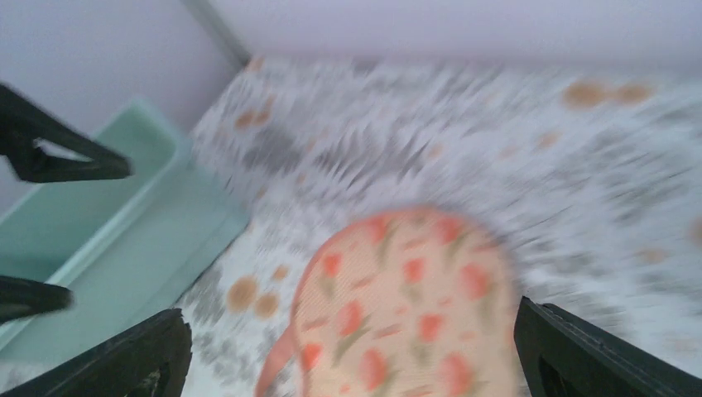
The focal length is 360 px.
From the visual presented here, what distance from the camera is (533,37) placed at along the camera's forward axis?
396mm

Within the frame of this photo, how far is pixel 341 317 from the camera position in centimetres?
31.1

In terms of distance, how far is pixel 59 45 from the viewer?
21.13 inches

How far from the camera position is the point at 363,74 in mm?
548

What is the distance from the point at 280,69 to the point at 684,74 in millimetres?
570

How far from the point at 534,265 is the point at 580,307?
0.150 feet

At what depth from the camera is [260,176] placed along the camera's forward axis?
20.25 inches

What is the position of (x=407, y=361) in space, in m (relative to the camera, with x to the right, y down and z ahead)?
(0.043, 0.124, 0.274)

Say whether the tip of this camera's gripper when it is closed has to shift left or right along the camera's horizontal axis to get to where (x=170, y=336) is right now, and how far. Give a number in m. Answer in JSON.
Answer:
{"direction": "left", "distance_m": 0.047}

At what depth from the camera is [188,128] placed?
0.724 m

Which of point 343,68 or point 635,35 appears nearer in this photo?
point 635,35

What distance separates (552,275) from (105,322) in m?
0.452

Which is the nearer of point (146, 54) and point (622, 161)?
point (622, 161)

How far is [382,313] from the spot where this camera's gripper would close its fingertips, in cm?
21.7

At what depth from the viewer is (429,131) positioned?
432 millimetres

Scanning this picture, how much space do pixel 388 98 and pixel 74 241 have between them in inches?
19.10

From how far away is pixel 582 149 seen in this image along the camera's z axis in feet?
1.119

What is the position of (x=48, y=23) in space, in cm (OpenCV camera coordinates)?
(-45.0, -26.4, 52.2)

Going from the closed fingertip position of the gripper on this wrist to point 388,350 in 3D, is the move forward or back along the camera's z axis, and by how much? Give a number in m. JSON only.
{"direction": "forward", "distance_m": 0.189}

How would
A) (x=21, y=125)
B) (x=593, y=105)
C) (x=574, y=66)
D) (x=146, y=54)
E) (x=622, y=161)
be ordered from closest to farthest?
(x=21, y=125)
(x=622, y=161)
(x=593, y=105)
(x=574, y=66)
(x=146, y=54)

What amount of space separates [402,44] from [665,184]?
354 millimetres

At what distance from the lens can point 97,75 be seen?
582 millimetres

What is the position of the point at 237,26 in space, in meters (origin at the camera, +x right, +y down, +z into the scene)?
(-0.224, -0.342, 0.686)

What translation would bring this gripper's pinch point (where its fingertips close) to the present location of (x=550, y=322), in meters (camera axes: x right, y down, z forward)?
(0.045, -0.006, -0.012)

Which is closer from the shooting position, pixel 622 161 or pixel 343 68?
pixel 622 161

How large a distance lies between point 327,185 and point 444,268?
20.2cm

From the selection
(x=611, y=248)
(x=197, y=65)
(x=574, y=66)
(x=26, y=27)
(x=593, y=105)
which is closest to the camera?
(x=611, y=248)
